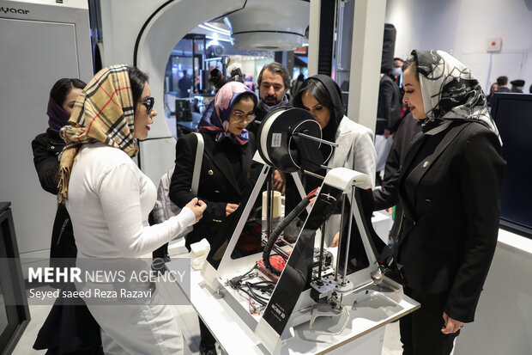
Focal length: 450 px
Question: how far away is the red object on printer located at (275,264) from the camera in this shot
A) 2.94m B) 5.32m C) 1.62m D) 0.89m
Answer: C

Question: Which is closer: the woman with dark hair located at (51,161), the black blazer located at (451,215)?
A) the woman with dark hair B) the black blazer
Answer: B

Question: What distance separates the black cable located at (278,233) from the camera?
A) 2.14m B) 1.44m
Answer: B

